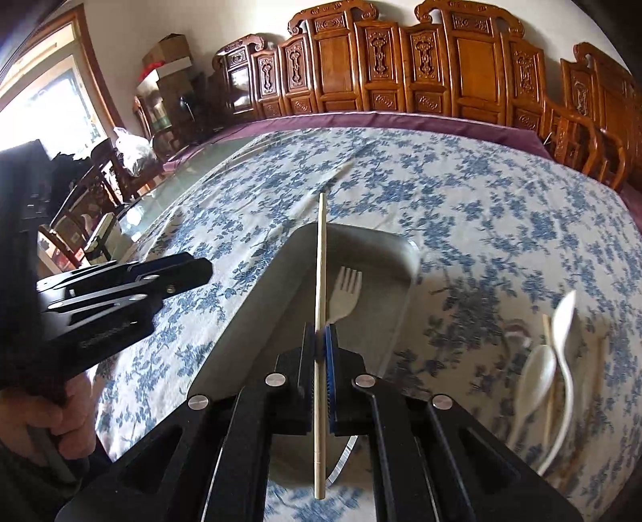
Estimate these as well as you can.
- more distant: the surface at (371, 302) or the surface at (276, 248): surface at (276, 248)
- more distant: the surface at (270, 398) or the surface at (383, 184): surface at (383, 184)
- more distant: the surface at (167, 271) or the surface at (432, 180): surface at (432, 180)
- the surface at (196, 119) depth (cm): 129.2
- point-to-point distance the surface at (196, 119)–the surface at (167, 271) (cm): 172.4
